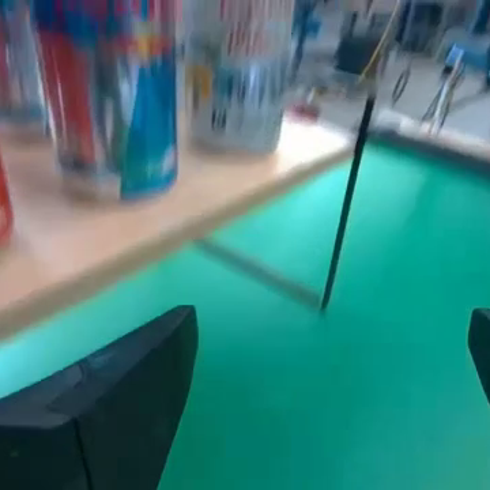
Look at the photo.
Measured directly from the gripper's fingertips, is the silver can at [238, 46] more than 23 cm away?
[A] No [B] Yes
[A] No
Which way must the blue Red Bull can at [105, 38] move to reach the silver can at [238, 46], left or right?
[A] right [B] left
[A] right
